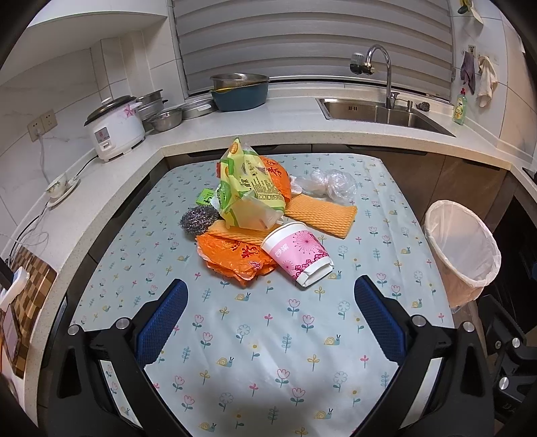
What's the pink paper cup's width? Approx. 98 mm
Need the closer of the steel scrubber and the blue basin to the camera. The steel scrubber
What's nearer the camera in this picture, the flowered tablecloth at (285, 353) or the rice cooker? The flowered tablecloth
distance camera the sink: Approx. 856 mm
